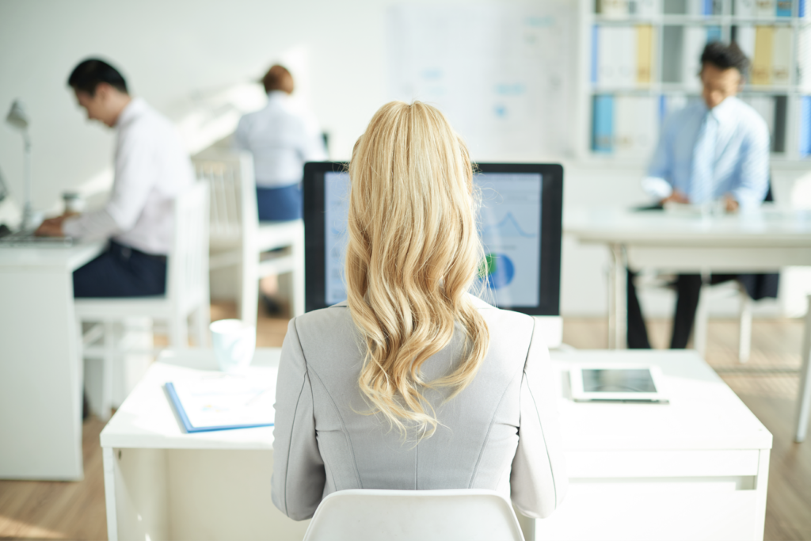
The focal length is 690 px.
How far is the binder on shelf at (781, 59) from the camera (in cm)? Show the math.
Endpoints: (783, 27), (780, 85)
True size: about 30.5 cm
Size in pixels = sqrt((783 - 780)^2 + (85 - 27)^2) = 58 px
Distance from the camera = focal length * true size / size in pixels = 690 * 30.5 / 58 = 362.8 cm
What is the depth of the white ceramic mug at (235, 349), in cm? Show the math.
Endpoints: (232, 319), (232, 373)
True size: about 10.3 cm
Size in pixels = 373 - 319 = 54 px
Distance from the camera = focal length * true size / size in pixels = 690 * 10.3 / 54 = 131.6 cm
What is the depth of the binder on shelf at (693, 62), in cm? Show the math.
Endpoints: (695, 26), (693, 91)
True size: about 34.2 cm
Size in pixels = sqrt((695 - 693)^2 + (91 - 26)^2) = 65 px
Distance from the camera = focal length * true size / size in pixels = 690 * 34.2 / 65 = 363.0 cm
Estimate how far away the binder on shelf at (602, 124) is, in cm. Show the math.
Endpoints: (603, 94), (601, 152)
True size: about 31.1 cm
Size in pixels = sqrt((603 - 601)^2 + (152 - 94)^2) = 58 px
Distance from the camera = focal length * true size / size in pixels = 690 * 31.1 / 58 = 370.0 cm
